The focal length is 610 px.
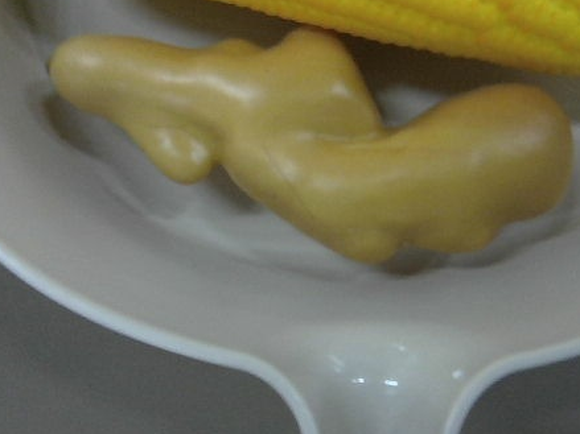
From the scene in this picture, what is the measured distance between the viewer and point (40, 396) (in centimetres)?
19.6

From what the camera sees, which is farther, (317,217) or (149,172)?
(149,172)

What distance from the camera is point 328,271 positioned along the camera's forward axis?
176mm

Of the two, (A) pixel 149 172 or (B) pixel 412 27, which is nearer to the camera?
(B) pixel 412 27

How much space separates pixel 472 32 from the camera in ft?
0.48

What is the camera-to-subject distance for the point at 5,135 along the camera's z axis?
17.1 centimetres

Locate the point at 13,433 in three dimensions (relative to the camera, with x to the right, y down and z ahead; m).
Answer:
(-0.088, 0.069, 0.197)

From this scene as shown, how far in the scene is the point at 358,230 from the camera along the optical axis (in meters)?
0.16

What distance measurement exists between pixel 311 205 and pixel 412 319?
40 mm

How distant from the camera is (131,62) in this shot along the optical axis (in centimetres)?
16.3

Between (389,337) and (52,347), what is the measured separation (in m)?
0.11

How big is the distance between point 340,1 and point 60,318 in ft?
0.41

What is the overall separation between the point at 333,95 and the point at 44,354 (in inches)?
4.79

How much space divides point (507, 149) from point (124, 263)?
10.2cm

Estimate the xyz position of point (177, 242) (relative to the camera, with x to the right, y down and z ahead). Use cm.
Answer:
(-3.3, 0.7, 18.1)

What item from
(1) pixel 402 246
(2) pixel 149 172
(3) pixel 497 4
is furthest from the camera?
(2) pixel 149 172

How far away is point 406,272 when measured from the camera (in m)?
0.17

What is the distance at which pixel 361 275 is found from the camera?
175 millimetres

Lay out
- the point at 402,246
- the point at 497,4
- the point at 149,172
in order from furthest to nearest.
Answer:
the point at 149,172 > the point at 402,246 > the point at 497,4

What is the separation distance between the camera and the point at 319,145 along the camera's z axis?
0.509 ft

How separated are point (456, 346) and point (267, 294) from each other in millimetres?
52

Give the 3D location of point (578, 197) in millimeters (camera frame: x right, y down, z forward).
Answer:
(83, -6, 174)

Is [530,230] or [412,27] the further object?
[530,230]
